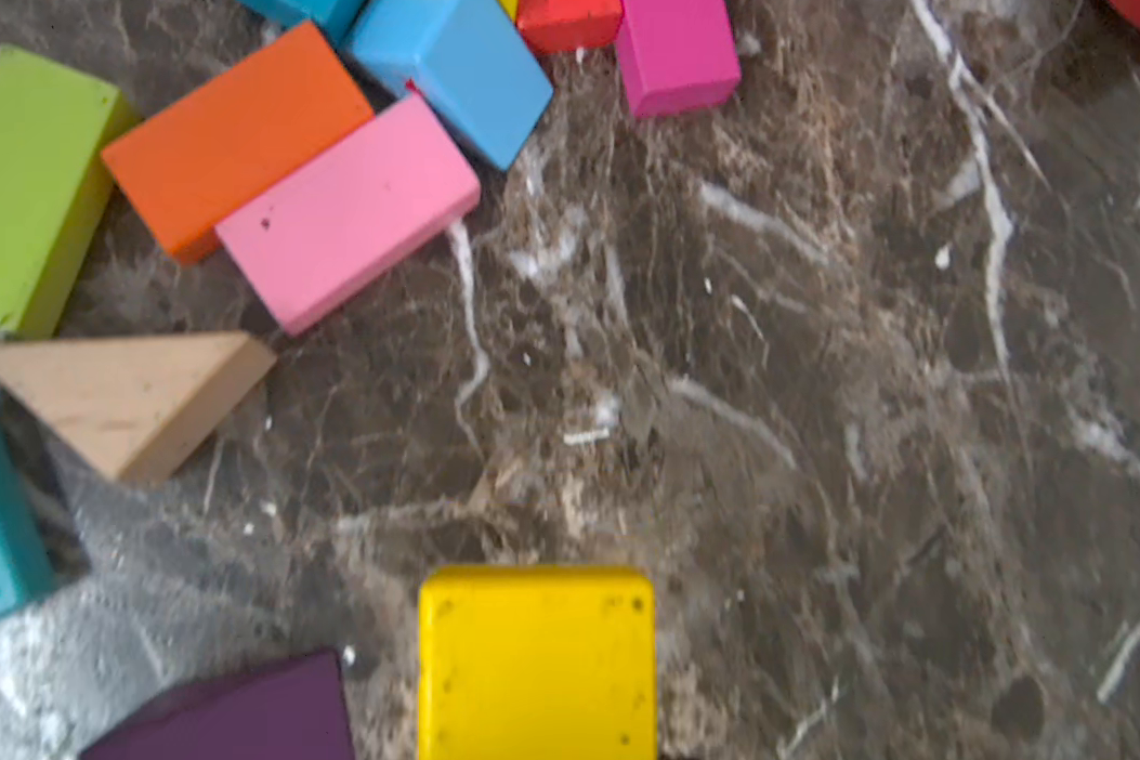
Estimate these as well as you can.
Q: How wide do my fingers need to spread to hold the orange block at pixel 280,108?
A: around 3 centimeters
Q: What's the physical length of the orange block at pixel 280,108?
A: around 6 centimeters
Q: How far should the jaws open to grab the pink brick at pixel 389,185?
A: around 3 centimeters
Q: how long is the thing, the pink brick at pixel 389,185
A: around 6 centimeters
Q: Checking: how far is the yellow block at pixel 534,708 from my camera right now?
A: around 9 centimeters
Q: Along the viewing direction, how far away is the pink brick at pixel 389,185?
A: around 18 centimeters
